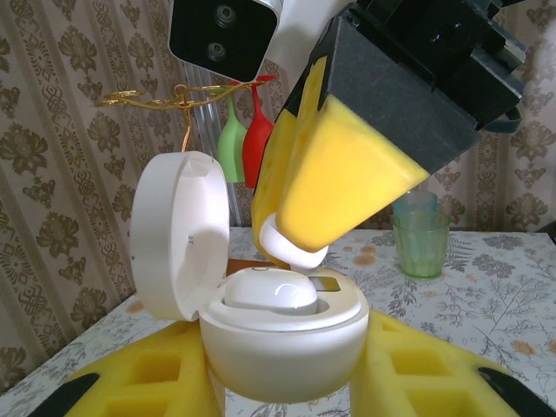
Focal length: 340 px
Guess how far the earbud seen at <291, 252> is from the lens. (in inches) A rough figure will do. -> Approx. 4 inches.
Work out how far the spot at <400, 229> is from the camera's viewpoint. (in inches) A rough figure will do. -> Approx. 21 inches.
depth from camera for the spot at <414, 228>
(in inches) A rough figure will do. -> Approx. 22 inches.
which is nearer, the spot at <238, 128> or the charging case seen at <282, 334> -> The charging case seen at <282, 334>.
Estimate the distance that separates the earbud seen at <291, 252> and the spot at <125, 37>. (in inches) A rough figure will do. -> Approx. 28 inches.
